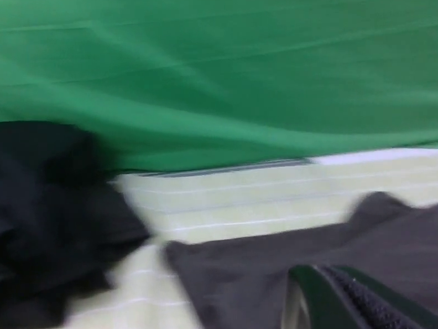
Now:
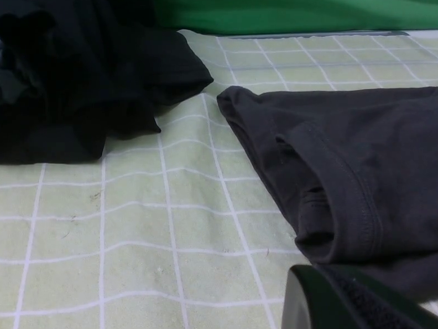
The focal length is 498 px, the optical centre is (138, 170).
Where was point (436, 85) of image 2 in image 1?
[338, 217]
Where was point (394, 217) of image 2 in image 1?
out of view
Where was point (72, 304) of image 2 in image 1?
out of view
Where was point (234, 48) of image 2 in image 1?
[172, 188]
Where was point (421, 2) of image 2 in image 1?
[323, 135]
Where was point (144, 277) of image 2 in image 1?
out of view
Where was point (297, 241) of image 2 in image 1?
out of view
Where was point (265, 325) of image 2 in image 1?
out of view
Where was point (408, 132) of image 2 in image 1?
hidden
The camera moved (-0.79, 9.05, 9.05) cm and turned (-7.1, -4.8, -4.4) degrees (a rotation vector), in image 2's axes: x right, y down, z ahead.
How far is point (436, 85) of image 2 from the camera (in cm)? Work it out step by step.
Same point in image 1: (338, 217)
Lens distortion: small
With the camera's turn undone = (338, 217) rotated by (7.1, 4.8, 4.4) degrees = (385, 173)
Disparity in y = 173 - 85 = 88 px
Pixels from centre = 173 - 170 = 3 px
Depth = (focal length * move down - pixels from centre * move ahead) / disparity = (498 * 9.05 - 3 * 9.05) / 88 = (4506.9 - 27.15) / 88 = 4479.75 / 88 = 50.9 cm
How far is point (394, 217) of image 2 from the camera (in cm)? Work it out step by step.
Same point in image 1: out of view, so can't triangulate
Depth by eye: about 30.0 cm
